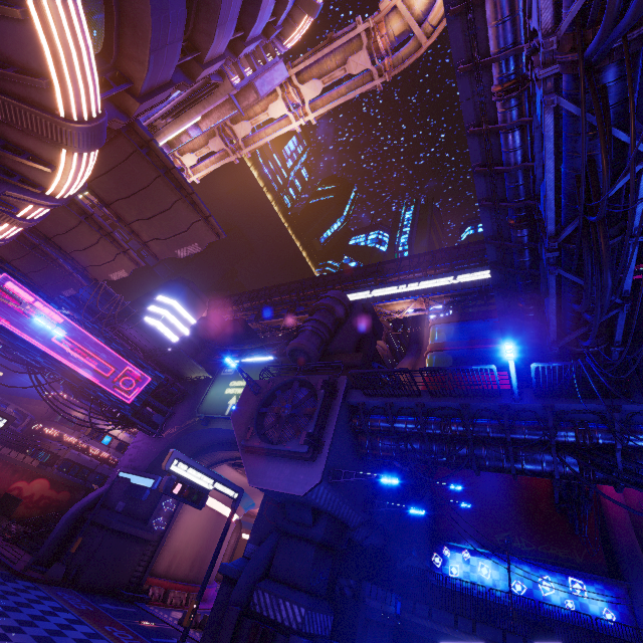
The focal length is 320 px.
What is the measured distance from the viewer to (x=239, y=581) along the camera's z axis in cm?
1631

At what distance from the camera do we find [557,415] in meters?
12.8

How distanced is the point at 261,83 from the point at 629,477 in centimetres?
2006

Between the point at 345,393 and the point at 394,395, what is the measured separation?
2.71 metres

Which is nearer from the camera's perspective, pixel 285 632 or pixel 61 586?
pixel 285 632

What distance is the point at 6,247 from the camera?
15.7m

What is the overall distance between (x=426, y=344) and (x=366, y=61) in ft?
172

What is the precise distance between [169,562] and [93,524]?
8029 millimetres

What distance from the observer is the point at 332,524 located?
1598 cm

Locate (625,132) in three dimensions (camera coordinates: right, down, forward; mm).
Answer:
(7164, -4464, 7578)

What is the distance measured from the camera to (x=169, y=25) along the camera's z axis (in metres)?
6.80

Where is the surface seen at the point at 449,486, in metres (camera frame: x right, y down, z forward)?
(12.07, 15.57, 30.28)

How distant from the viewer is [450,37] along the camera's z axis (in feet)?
33.5

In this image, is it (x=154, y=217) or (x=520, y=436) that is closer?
(x=154, y=217)

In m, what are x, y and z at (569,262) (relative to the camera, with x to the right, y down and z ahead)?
(8.08, -1.92, 10.48)

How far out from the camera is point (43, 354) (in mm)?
22719

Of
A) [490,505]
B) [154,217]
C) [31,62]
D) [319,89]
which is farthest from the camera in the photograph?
[490,505]

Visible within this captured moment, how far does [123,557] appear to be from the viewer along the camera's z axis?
24844 millimetres

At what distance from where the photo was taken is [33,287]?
2192 cm

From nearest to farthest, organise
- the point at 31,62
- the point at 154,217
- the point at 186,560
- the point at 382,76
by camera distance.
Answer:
the point at 31,62
the point at 154,217
the point at 382,76
the point at 186,560

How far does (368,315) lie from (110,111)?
87.7 feet

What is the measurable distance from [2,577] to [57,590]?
3.17 m

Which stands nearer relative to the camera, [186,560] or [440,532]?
[440,532]
